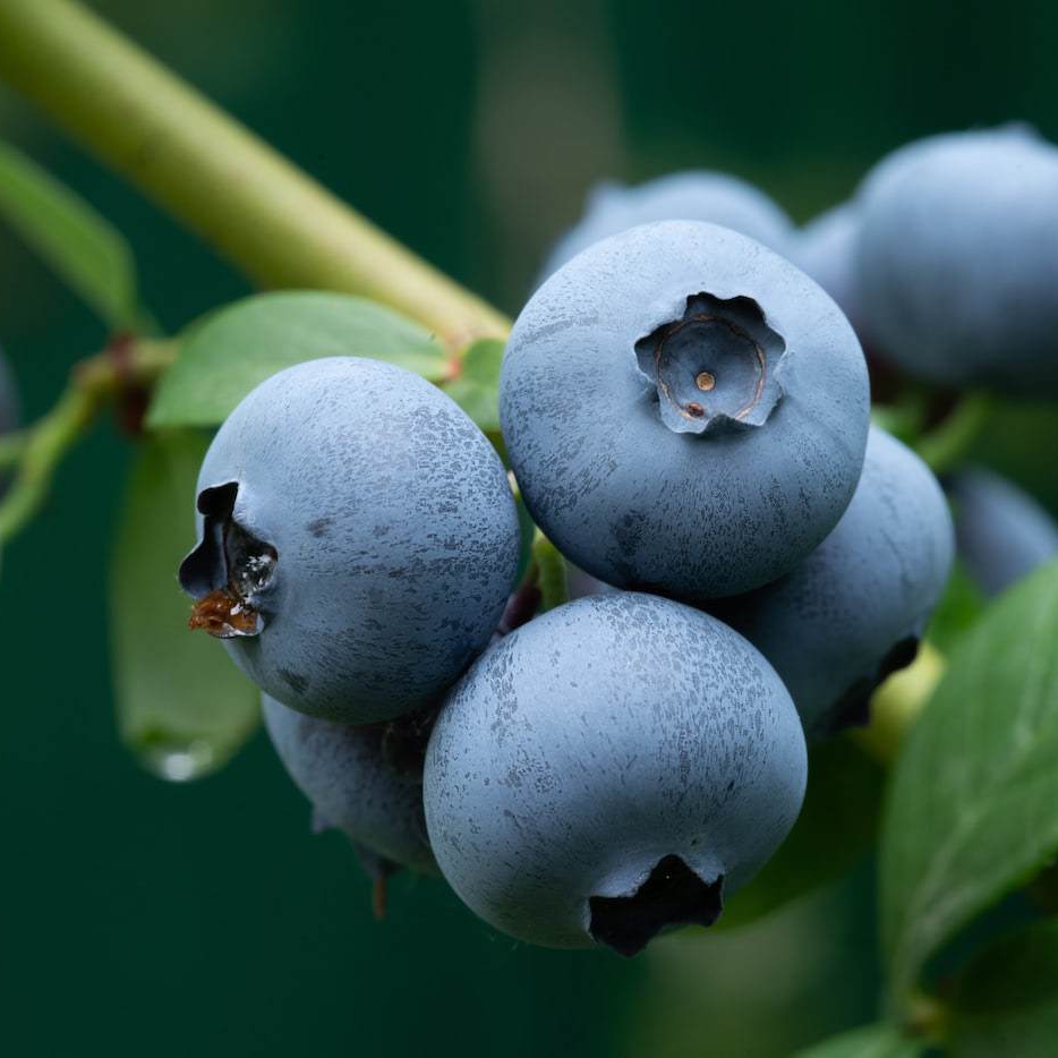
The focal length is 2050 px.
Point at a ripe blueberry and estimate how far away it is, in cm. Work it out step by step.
Position in the image: (611, 773)
Endpoints: (438, 859), (782, 688)
Apparent size = sqrt((782 - 438)^2 + (859 - 688)^2) = 384 px
Physical size ≈ 1.6 cm
Depth = focal length * physical size / apparent size = 2050 * 1.6 / 384 = 8.5 cm
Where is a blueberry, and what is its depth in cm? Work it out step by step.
Position in the image: (683, 411)
Endpoints: (588, 249), (782, 573)
Apparent size = sqrt((782 - 588)^2 + (573 - 249)^2) = 378 px
Physical size ≈ 1.6 cm
Depth = focal length * physical size / apparent size = 2050 * 1.6 / 378 = 8.7 cm
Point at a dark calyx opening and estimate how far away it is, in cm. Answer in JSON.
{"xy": [224, 569], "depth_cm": 8.5}
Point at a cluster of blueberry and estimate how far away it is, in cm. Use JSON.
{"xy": [663, 515], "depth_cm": 8.5}
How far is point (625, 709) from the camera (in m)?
0.082
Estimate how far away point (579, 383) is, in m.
0.084
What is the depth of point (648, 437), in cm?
8.4
